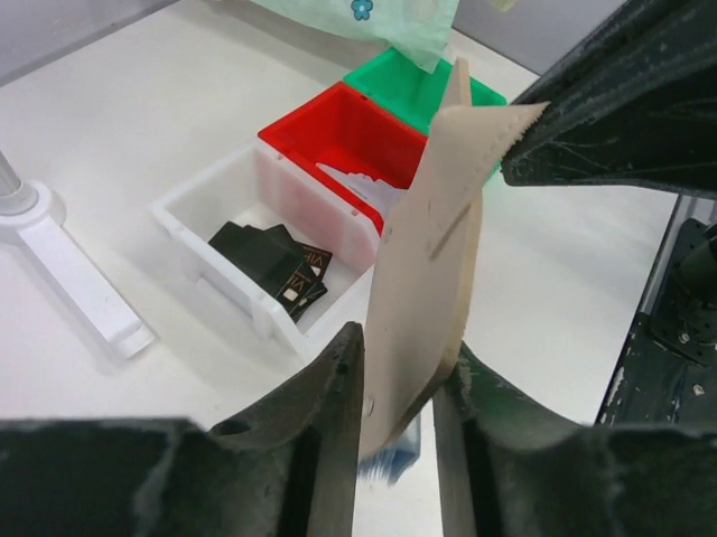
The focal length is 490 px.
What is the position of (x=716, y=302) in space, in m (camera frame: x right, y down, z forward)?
(0.390, 0.037, 0.491)

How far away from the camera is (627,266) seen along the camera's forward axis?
52.9cm

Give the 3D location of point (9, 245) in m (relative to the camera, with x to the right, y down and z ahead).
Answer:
(-0.309, -0.020, 0.458)

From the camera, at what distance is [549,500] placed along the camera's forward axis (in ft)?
0.134

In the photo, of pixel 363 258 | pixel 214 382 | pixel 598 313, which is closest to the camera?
pixel 214 382

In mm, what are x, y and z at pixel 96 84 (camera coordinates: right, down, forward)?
(-295, -210, 577)

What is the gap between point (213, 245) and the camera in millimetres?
468

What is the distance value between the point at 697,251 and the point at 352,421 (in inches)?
20.81

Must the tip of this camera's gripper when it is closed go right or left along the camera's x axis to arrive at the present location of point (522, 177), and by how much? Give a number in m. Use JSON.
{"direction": "right", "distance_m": 0.027}

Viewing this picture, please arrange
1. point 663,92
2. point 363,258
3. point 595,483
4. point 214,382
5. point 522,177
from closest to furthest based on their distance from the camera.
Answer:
point 595,483 < point 663,92 < point 522,177 < point 214,382 < point 363,258

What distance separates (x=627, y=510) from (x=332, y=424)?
0.190 ft

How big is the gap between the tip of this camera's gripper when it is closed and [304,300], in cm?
30.5

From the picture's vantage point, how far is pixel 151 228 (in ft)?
1.588

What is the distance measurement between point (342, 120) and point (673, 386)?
440 millimetres

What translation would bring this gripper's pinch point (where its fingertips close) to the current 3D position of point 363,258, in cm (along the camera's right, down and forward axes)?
(-0.6, -2.8, 30.0)

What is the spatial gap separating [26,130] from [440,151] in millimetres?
556

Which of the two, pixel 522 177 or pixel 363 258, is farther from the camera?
pixel 363 258

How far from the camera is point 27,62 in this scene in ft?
1.920

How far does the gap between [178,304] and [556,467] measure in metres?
0.443

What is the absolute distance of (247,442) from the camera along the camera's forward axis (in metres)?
0.065

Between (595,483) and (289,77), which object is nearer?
(595,483)

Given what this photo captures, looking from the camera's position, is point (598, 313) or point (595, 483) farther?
point (598, 313)

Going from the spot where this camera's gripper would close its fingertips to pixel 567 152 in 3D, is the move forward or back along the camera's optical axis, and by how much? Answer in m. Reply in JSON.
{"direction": "back", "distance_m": 0.049}

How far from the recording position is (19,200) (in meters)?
0.442

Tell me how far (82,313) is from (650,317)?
0.543 m

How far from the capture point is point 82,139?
0.532m

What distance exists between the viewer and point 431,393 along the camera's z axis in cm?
10.9
